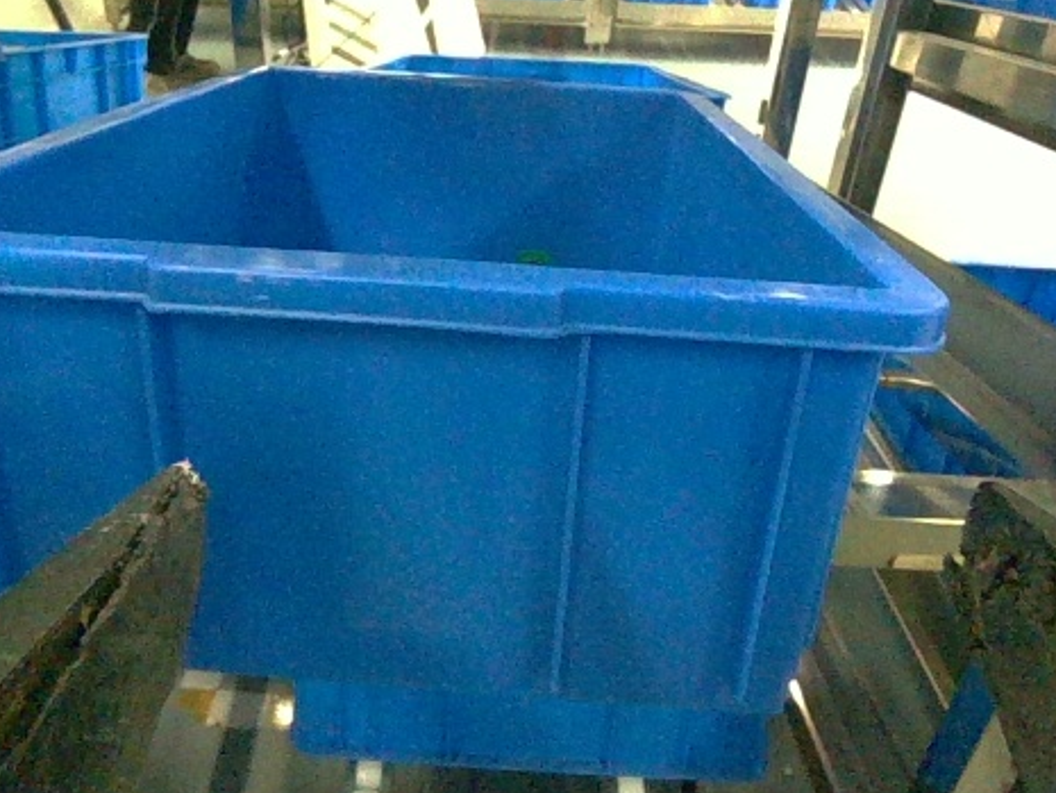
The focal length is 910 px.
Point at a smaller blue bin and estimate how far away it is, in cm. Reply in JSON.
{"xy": [346, 719], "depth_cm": 79.2}
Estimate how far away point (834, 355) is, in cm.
27.5
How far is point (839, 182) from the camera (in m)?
1.113
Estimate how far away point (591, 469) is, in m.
0.294
